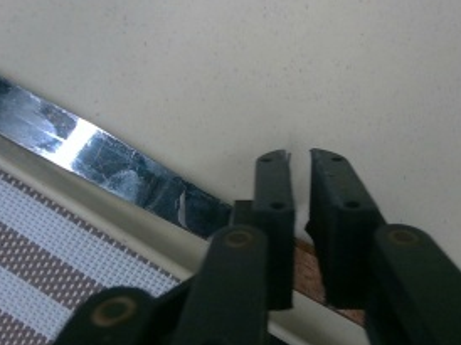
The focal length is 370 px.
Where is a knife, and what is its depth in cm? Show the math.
Pixel: (42, 127)
Endpoints: (52, 163), (76, 116)
Span in pixels = √((76 − 52)² + (163 − 116)²) = 53 px
Real span ≈ 1.8 cm
Depth = focal length × real span / span in pixels = 370 × 1.8 / 53 = 12.6 cm
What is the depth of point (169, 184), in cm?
12.7
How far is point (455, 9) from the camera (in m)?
0.138
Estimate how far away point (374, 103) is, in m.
0.136
